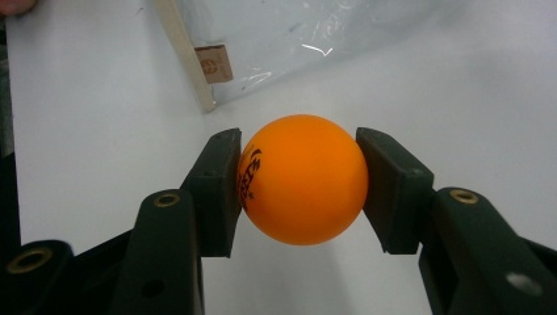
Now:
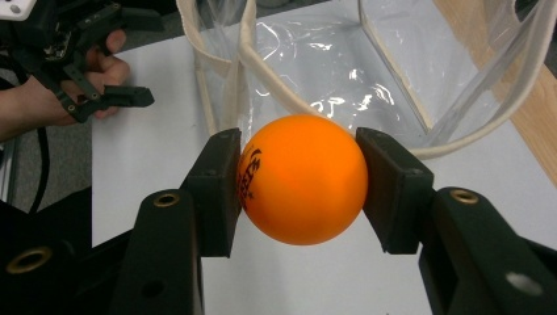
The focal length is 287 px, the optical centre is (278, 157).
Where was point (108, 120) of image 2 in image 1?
[26, 19]
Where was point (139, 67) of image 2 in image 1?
out of view
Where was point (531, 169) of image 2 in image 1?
out of view
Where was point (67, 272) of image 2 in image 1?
on the gripper
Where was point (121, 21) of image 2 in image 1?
out of view
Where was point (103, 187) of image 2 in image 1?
[25, 106]
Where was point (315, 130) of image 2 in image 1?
moved
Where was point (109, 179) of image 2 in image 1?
[33, 95]
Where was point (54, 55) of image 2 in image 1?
out of view
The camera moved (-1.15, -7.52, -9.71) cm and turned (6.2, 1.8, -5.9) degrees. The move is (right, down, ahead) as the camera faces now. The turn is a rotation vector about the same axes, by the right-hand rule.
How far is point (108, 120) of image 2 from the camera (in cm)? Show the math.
In image 1: (26, 19)
Lens distortion: small
Without the rotation = (26, 19) rotated by (-6.2, -1.8, 5.9) degrees = (37, 28)
Disparity in y = 28 - 120 = -92 px
Pixels from centre = 28 - 157 = -129 px
Depth = (focal length * move down - pixels from centre * move ahead) / disparity = (287 * (-7.52) - (-129) * (-9.71)) / (-92) = (-2158.24 - 1252.59) / (-92) = -3410.83 / (-92) = 37.1 cm
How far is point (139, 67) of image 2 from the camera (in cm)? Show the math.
In image 1: out of view, so can't triangulate
Estimated depth ~ 40.0 cm
